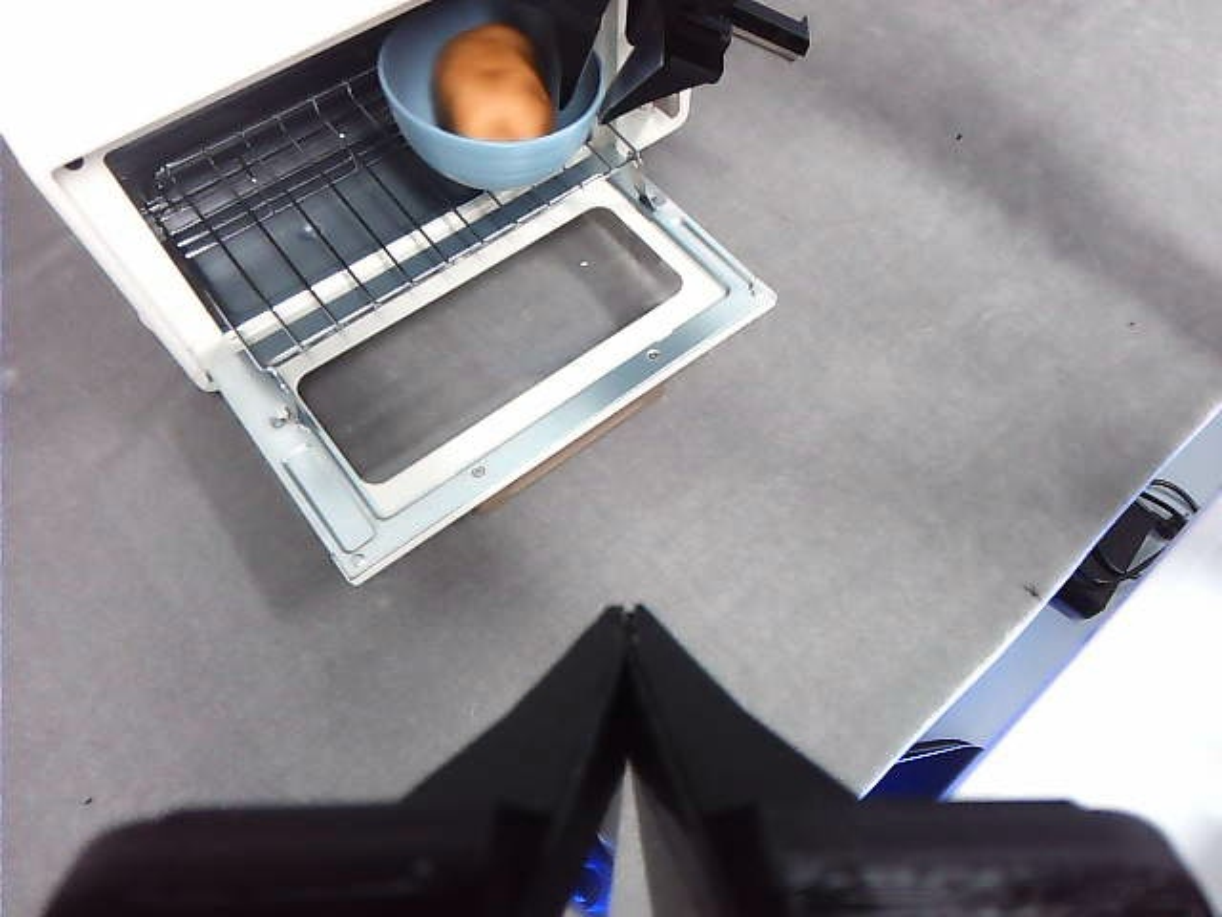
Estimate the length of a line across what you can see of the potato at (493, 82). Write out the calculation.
Actual span: about 5.8 cm
Edge pixels: (437, 89), (541, 77)
Span in pixels = sqrt((541 - 437)^2 + (89 - 77)^2) = 105 px
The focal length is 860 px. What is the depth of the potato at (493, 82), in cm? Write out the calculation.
Distance from the camera = focal length * actual span / span in pixels = 860 * 5.8 / 105 = 47.5 cm
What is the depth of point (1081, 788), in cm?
44.4
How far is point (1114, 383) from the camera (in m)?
0.547
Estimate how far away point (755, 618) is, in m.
0.475
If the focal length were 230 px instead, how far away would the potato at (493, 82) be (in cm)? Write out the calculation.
Distance from the camera = focal length * actual span / span in pixels = 230 * 5.8 / 105 = 12.7 cm
